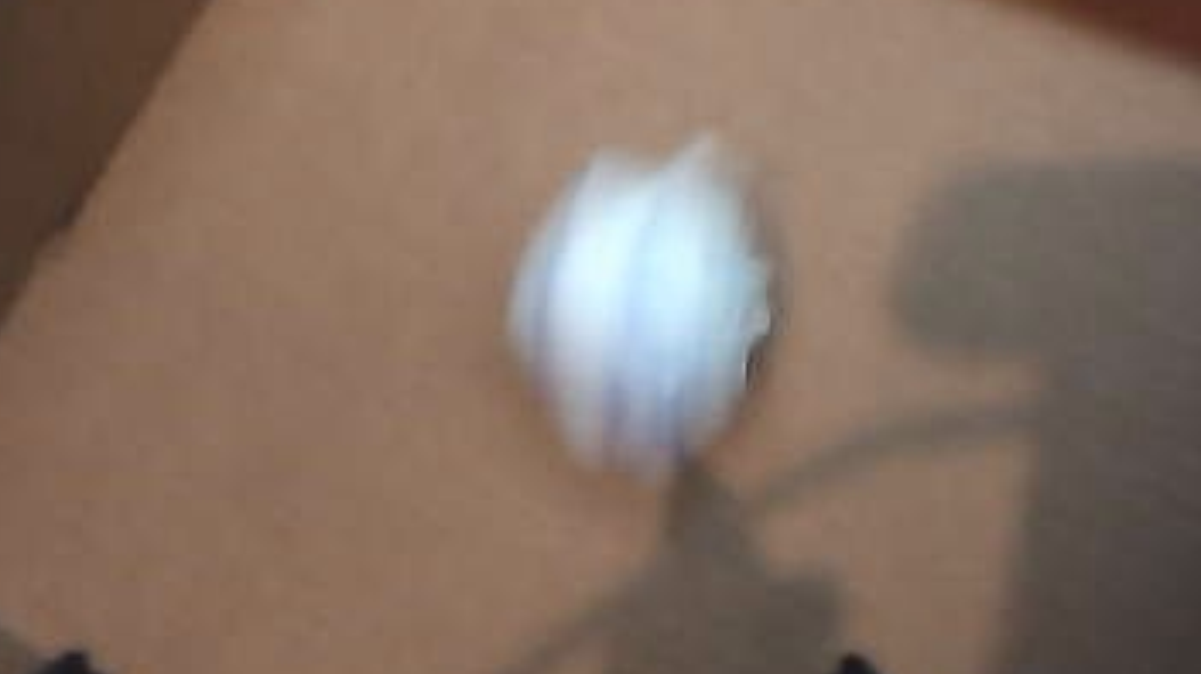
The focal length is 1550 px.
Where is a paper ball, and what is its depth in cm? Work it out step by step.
Pixel: (644, 271)
Endpoints: (511, 309), (768, 309)
Size in pixels = 768 − 511 = 257 px
Actual size ≈ 3.6 cm
Distance = focal length × actual size ÷ size in pixels = 1550 × 3.6 ÷ 257 = 21.7 cm
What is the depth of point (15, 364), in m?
0.261
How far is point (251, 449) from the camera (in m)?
0.246
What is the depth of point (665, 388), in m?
0.207
